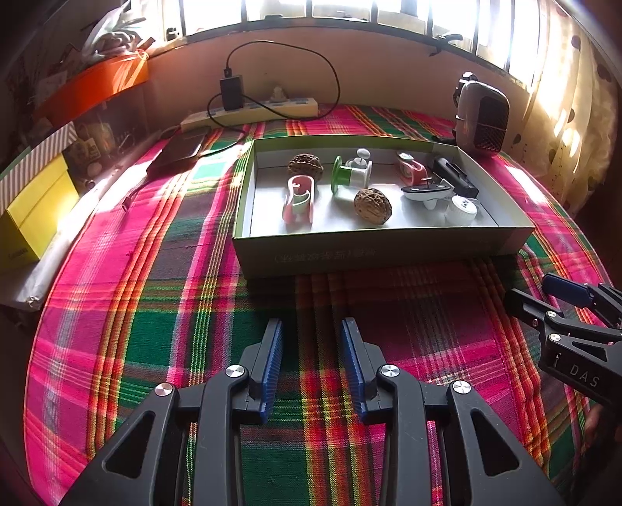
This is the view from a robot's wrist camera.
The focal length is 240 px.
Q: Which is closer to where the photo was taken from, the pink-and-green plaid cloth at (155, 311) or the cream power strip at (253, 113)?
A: pink-and-green plaid cloth
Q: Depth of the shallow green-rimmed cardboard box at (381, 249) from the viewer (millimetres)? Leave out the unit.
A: 138
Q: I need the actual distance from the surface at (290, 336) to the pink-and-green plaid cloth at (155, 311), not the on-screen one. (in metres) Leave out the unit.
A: 0.093
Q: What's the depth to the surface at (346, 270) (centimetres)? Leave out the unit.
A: 15.2
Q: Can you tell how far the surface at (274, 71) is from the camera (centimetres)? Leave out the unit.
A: 39.1
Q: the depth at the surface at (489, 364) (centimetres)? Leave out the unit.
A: 10.8
